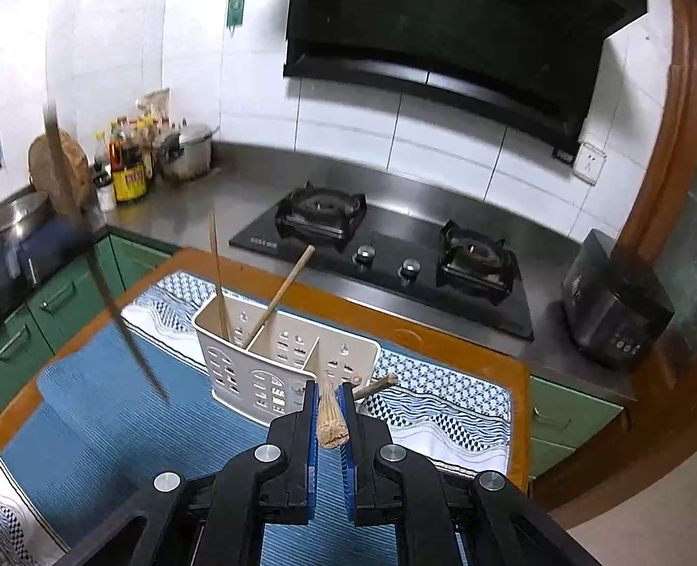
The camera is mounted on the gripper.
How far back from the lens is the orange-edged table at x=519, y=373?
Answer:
21 inches
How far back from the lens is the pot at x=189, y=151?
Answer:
37 inches
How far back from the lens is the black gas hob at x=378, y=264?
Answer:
30 inches
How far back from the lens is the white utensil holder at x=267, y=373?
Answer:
12 inches
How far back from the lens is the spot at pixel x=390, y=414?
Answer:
16 inches
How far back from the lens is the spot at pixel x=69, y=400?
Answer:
12 inches
